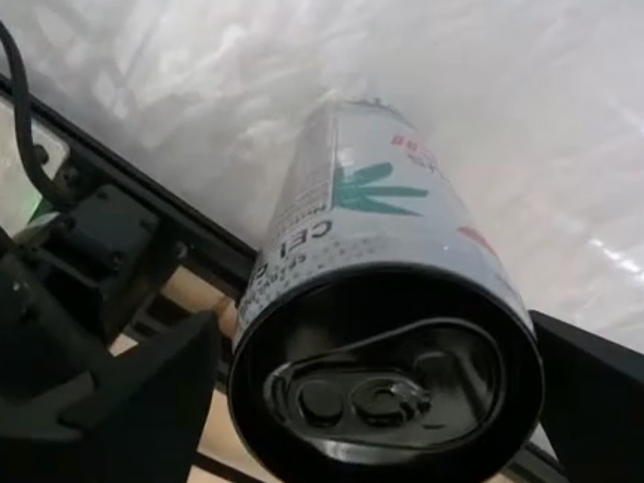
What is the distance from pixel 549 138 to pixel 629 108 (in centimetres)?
4.2

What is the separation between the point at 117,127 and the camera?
0.212 meters

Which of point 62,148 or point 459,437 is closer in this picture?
point 459,437

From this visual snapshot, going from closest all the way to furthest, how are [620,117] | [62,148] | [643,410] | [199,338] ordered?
[643,410] → [199,338] → [62,148] → [620,117]

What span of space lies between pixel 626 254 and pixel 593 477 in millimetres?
229

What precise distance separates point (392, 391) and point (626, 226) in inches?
9.06

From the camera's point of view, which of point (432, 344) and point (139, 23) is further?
point (139, 23)

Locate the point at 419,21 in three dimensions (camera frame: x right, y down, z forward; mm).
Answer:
(42, -94, 208)

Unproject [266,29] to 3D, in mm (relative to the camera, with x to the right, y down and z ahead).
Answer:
(-23, -89, 203)

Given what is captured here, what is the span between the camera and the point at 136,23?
0.197 meters

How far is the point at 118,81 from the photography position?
0.205 m

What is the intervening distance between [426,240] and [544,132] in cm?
17.3

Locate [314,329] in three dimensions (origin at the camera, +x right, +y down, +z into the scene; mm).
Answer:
(-1, 17, 92)

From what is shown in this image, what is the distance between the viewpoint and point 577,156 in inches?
9.53

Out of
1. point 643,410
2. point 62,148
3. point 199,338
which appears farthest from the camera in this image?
point 62,148

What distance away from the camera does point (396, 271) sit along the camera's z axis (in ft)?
0.288

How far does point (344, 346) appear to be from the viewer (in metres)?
0.092

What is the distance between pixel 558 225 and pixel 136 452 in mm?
245

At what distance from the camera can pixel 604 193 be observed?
25.3cm

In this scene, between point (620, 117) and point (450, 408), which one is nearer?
point (450, 408)

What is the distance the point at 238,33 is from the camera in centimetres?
20.2

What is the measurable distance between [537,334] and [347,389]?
39 millimetres

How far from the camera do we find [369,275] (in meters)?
0.089
